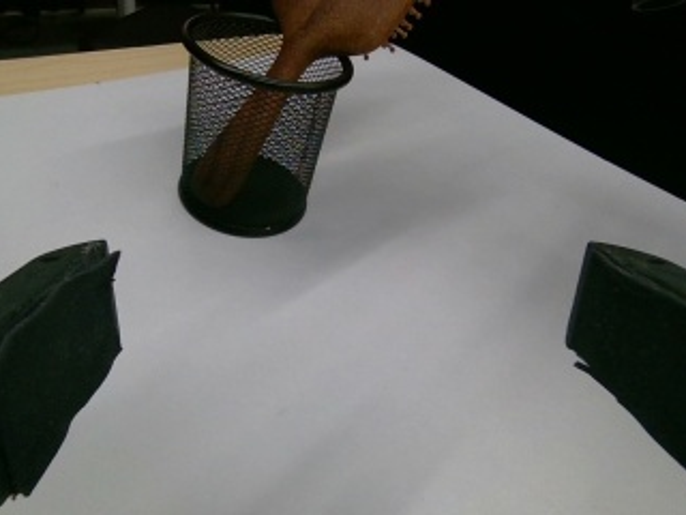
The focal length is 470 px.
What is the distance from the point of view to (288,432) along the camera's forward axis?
0.644 ft

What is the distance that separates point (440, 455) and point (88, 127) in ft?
0.984

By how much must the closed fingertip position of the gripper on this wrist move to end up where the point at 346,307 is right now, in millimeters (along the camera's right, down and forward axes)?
(-1, 20, 144)

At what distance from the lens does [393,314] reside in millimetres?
264

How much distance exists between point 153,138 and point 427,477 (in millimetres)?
275

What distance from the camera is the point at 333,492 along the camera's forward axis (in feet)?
0.604

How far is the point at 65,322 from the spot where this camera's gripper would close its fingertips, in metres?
0.064

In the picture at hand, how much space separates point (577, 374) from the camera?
0.886 ft

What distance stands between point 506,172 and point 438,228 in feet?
0.442

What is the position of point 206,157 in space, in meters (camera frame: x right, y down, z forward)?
(-0.075, -0.055, 0.252)

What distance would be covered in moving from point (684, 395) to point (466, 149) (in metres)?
0.393

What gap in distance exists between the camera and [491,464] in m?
0.214

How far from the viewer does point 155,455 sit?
17.4 cm

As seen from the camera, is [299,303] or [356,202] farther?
[356,202]

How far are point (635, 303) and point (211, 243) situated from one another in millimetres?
222

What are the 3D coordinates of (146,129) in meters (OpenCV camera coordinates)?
(-0.141, -0.092, 0.326)

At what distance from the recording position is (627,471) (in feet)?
0.763

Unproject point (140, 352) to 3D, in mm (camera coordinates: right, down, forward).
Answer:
(-91, 43, 202)

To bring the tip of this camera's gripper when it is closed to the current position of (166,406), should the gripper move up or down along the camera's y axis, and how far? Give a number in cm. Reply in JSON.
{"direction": "down", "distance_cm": 5.4}

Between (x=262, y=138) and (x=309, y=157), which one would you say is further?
(x=309, y=157)

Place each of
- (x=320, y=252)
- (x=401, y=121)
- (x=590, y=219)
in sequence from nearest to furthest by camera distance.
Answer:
(x=320, y=252) → (x=590, y=219) → (x=401, y=121)

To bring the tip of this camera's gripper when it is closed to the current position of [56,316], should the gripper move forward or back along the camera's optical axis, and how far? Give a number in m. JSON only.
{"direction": "back", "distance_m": 0.048}

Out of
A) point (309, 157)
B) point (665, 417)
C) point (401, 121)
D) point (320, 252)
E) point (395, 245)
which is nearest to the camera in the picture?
point (665, 417)

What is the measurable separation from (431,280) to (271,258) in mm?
101

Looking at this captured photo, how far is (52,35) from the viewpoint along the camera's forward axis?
1.696 metres

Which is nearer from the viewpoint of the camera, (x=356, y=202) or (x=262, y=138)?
(x=262, y=138)

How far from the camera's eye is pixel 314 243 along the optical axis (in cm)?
28.8
